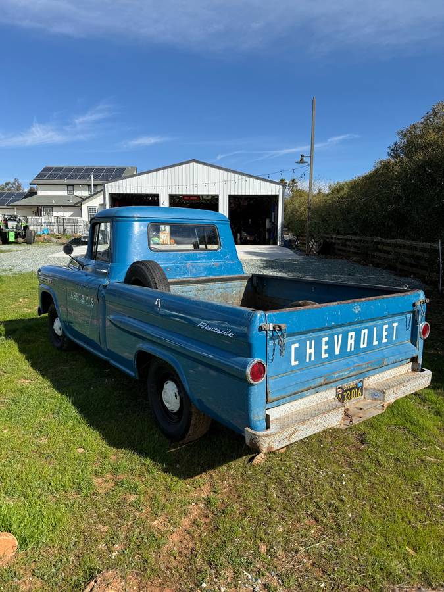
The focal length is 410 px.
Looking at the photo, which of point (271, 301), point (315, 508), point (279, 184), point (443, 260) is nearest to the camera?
point (315, 508)

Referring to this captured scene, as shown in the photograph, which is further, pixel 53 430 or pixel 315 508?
pixel 53 430

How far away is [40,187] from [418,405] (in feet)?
177

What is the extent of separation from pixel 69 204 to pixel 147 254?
47.8 metres

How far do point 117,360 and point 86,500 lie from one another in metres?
1.52

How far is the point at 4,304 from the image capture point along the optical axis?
29.3 ft

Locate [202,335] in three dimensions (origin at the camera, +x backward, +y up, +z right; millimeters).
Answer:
(-2846, -271, -132)

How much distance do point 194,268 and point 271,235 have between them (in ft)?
87.8

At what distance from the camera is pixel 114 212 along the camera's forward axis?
4777 mm

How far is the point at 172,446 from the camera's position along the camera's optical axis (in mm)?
3441

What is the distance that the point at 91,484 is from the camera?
293cm

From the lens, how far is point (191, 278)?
4.83 meters

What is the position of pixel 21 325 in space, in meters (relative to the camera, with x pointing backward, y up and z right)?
(-7.18, -0.52, -3.51)

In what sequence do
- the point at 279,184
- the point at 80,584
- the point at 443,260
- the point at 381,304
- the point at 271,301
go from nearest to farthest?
the point at 80,584
the point at 381,304
the point at 271,301
the point at 443,260
the point at 279,184

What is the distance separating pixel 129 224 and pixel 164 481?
2835mm

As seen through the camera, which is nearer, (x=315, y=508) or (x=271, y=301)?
(x=315, y=508)

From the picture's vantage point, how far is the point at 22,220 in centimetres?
3425

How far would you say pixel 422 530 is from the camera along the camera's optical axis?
100 inches

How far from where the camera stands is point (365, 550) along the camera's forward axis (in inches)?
94.0

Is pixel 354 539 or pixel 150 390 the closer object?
pixel 354 539

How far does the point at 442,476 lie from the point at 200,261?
343 centimetres

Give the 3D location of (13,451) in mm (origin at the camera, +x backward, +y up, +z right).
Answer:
(-3316, -1256, -1683)

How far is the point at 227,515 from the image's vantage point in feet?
8.77
